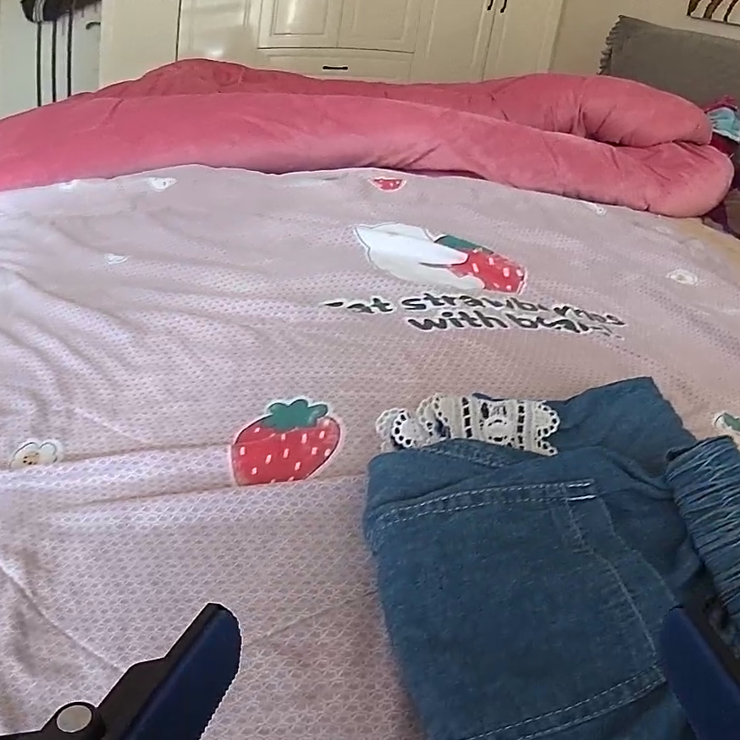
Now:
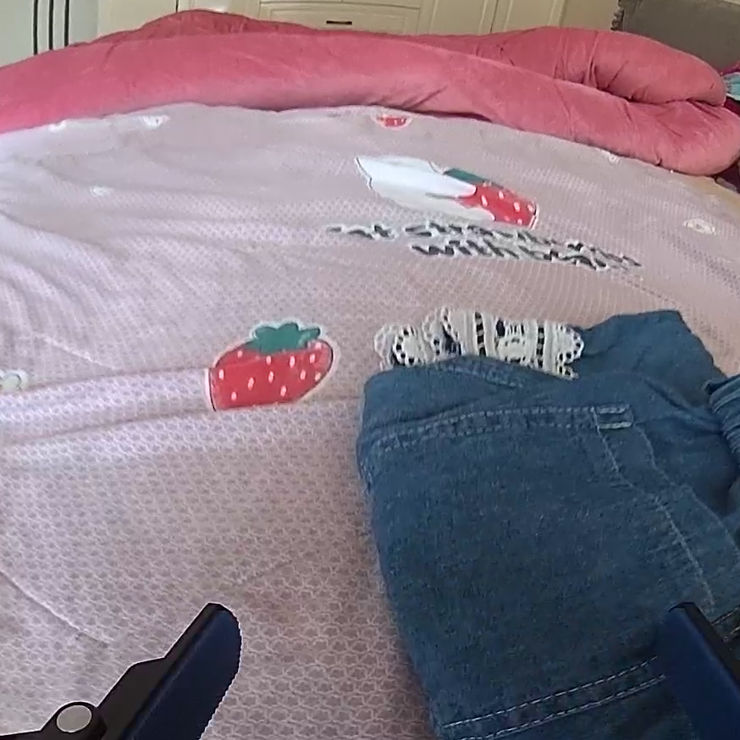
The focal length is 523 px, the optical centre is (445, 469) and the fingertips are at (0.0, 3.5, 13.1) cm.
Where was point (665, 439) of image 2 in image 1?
[624, 507]
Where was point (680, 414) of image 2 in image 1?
[638, 485]
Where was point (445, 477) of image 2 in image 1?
[437, 548]
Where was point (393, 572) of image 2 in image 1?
[395, 626]
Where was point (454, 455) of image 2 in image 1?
[444, 530]
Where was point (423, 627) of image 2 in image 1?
[420, 670]
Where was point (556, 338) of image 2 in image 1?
[535, 416]
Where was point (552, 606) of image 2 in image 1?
[522, 651]
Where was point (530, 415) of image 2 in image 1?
[508, 492]
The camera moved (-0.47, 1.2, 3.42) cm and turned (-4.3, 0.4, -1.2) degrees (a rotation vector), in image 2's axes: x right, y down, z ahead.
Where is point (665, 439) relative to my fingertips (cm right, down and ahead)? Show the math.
Match in image 1: (624, 507)
Lens distortion: too large to triangulate
Estimated depth ≈ 16.2 cm
Right of the camera ≈ 7.3 cm
Down from the camera ≈ -1.0 cm
From the fingertips = (right, down, depth) - fingertips = (7.3, -1.0, 16.2) - (0.0, 3.5, 13.1) = (7.3, -4.5, 3.1) cm
If I closed now, would that point be between the fingertips? no
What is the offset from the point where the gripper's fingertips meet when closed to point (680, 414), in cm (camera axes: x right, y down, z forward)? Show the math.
Match in image 1: (638, 485)
Lens distortion: too large to triangulate
Estimated depth ≈ 16.5 cm
Right of the camera ≈ 8.0 cm
Down from the camera ≈ -1.9 cm
From the fingertips = (right, down, depth) - fingertips = (8.0, -1.9, 16.5) - (0.0, 3.5, 13.1) = (8.0, -5.4, 3.4) cm
If I closed now, would that point be between the fingertips? no
